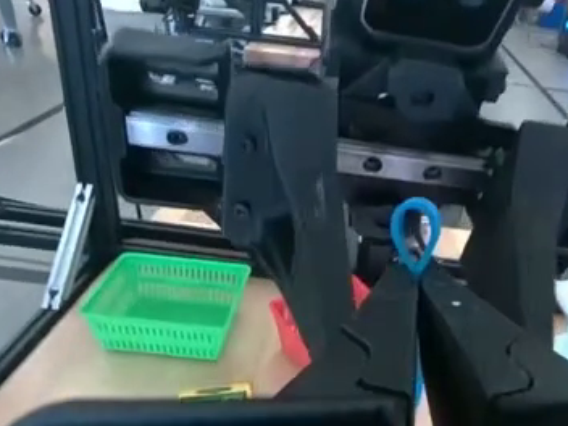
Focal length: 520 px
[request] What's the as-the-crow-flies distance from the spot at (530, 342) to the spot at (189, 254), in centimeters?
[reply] 68.4 centimeters
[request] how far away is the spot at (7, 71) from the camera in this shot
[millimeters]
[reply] 4307 millimeters
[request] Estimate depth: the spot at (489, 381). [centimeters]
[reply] 6.1 centimeters
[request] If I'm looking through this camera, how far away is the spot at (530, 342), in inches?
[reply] 2.7 inches
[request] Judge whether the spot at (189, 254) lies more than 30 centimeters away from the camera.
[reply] yep
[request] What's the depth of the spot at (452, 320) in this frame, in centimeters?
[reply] 7.7 centimeters
